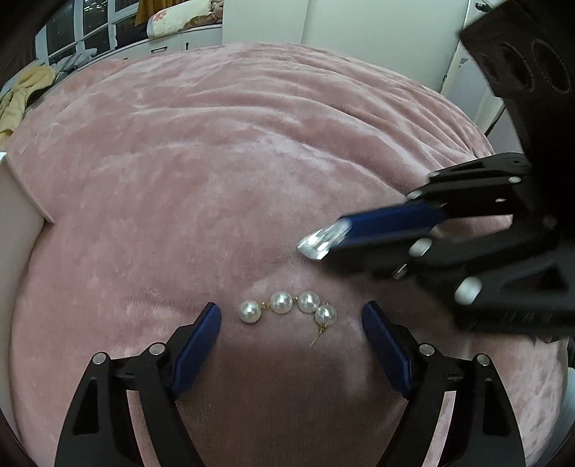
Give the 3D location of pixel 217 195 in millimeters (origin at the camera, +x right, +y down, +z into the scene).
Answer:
(-46, -33, 133)

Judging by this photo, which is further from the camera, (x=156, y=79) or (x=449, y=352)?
(x=156, y=79)

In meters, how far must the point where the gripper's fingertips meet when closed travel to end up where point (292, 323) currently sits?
0.027

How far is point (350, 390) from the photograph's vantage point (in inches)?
3.49

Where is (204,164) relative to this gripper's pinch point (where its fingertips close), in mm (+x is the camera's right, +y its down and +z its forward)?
(-63, -96, 15)

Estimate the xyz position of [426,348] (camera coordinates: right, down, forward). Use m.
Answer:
(0.053, 0.039, 0.067)

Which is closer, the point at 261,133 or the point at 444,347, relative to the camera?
the point at 444,347

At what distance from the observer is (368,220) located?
10.7 centimetres

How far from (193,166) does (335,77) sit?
0.798 feet

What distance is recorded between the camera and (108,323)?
0.289ft

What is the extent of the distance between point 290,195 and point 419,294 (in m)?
0.101

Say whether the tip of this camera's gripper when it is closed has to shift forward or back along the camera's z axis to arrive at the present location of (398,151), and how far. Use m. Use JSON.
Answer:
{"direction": "forward", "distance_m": 0.044}

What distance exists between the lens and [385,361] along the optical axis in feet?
0.255

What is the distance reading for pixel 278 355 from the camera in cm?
9.5

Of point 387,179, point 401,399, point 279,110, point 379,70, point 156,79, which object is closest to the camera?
point 401,399

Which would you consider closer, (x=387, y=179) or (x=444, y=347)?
(x=444, y=347)

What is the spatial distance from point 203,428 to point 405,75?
4.854ft

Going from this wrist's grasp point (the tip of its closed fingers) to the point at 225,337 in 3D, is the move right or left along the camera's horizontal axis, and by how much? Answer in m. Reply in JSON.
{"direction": "left", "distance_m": 0.031}

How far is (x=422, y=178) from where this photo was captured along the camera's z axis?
6.36 inches

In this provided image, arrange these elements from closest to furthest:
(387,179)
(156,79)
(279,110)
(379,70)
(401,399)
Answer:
(401,399) < (387,179) < (279,110) < (156,79) < (379,70)

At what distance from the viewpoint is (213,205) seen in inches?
5.09

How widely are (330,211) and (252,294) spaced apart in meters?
0.069

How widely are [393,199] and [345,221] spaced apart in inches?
2.53

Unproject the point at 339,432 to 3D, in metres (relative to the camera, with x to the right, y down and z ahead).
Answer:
(0.024, 0.089, 0.076)

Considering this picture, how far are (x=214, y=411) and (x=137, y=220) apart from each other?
4.80 inches

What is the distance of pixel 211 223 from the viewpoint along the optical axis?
0.123 meters

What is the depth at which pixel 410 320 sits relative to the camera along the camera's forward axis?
10.9cm
